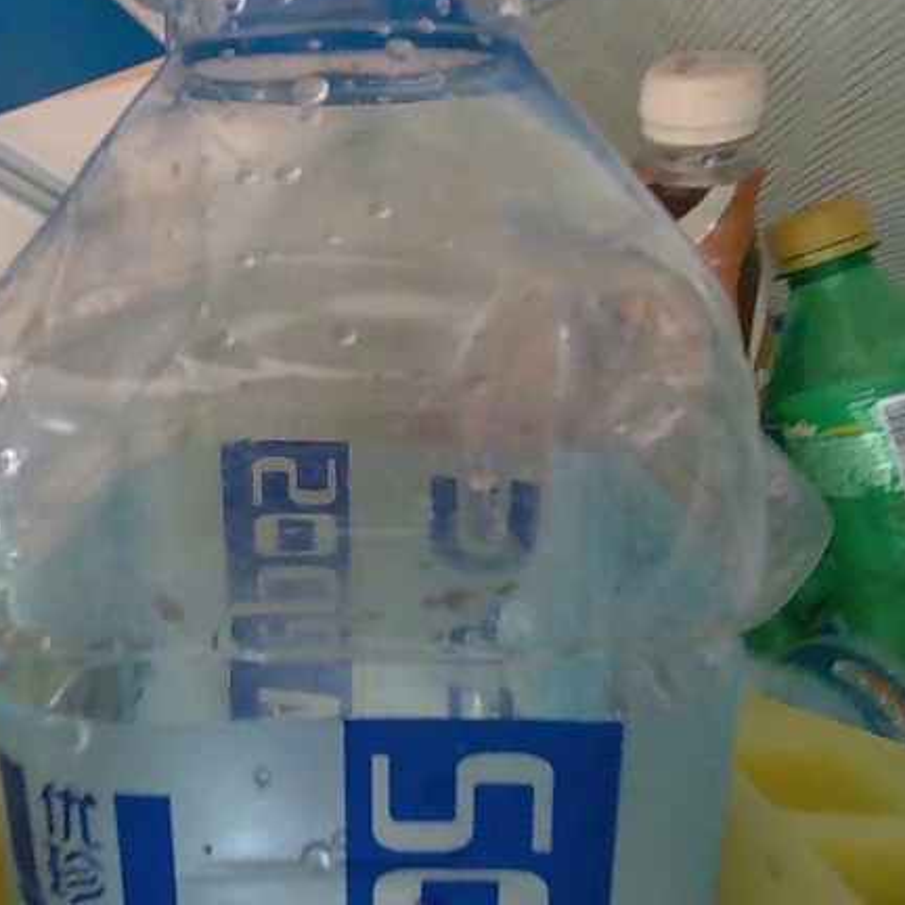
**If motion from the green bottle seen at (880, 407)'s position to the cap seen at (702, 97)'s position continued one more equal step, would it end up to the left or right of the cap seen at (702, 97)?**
Left

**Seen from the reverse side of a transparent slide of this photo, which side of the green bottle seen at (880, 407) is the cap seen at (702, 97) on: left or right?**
Right

